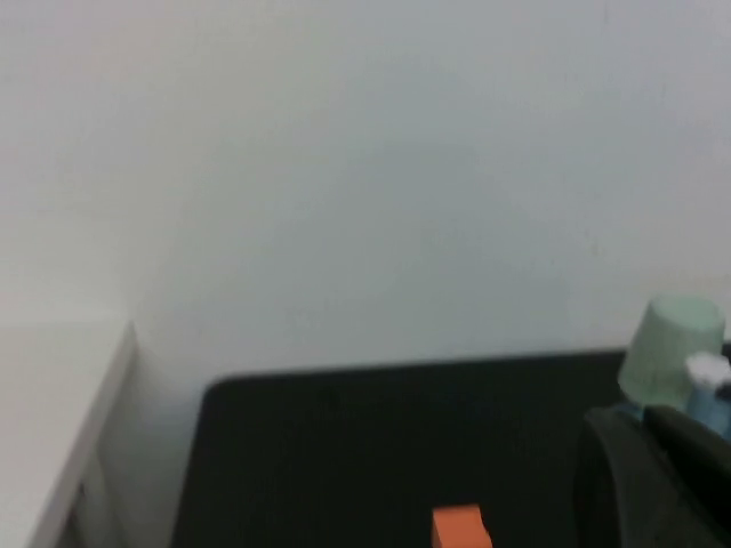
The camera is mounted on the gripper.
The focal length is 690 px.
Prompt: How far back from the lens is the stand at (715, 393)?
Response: about 0.535 meters

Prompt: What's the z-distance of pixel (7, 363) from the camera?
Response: about 0.677 meters

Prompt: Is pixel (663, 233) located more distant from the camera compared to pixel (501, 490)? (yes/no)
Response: yes

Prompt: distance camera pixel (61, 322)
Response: about 0.732 meters

